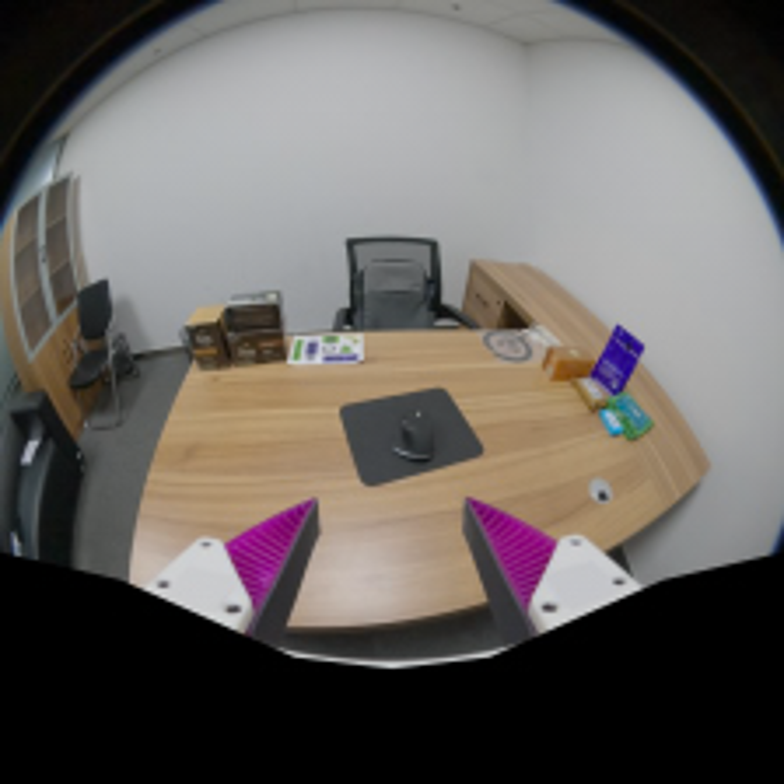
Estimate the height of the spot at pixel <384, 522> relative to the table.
Measured up from the table, the spot at pixel <384, 522> is at 0.0 centimeters.
